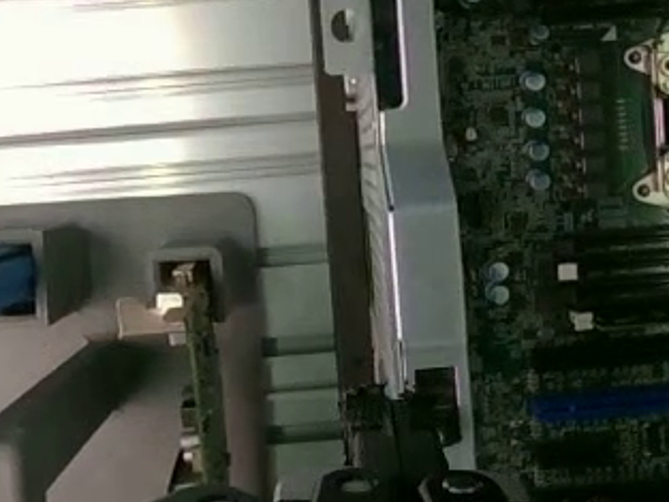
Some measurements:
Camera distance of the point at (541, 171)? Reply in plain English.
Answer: 34.7 cm, roughly.
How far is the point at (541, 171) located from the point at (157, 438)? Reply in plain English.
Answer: Straight line: 20.3 cm.
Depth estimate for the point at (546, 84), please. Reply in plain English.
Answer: 34.5 cm from the camera.
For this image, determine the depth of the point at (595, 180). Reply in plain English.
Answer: Maybe 34.7 cm.
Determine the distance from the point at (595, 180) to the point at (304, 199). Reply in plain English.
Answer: About 12.4 cm apart.
